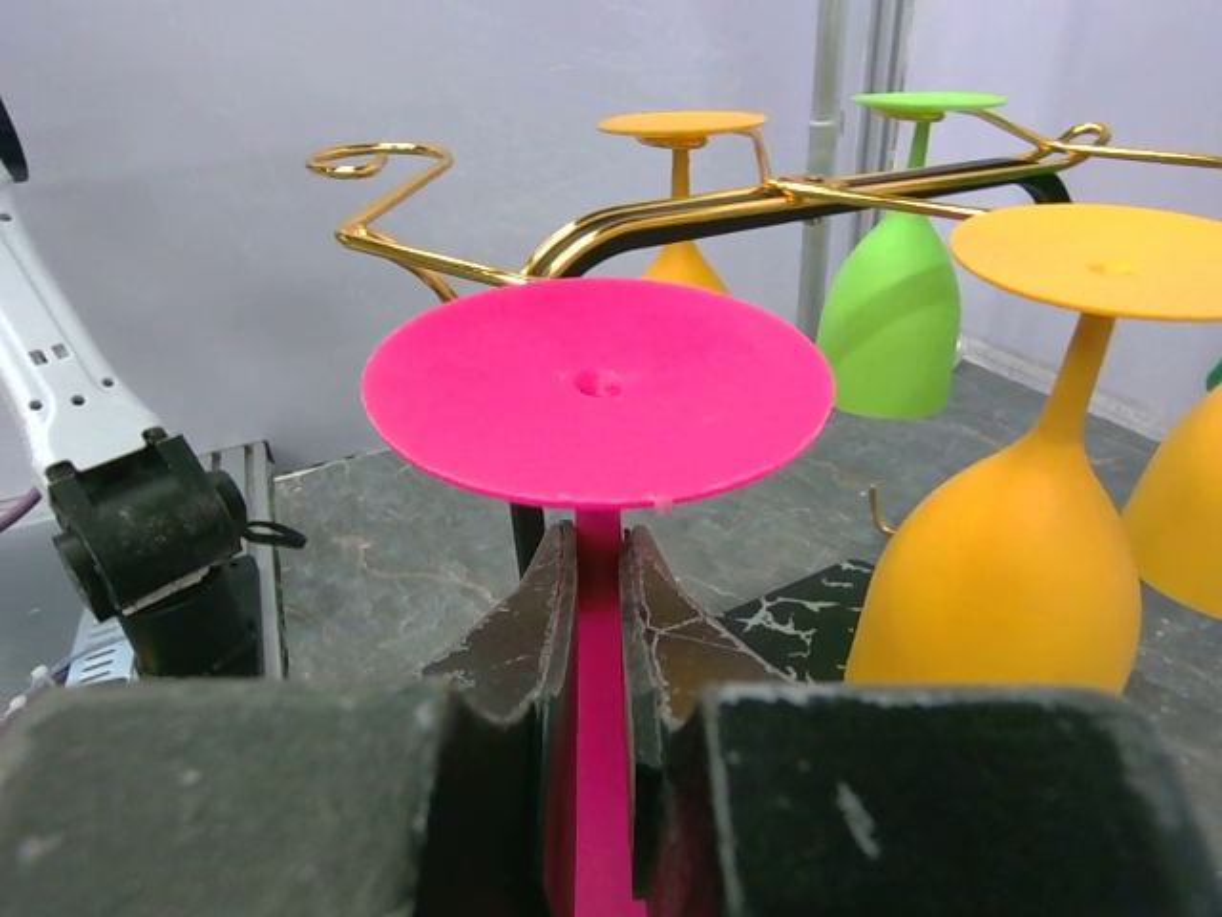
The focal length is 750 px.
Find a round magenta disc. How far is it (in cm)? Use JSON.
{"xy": [545, 392], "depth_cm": 11.7}
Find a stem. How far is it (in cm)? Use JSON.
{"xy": [1062, 421], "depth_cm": 19.4}
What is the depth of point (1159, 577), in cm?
30.7
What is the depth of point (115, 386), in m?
0.40
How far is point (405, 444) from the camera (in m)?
0.10
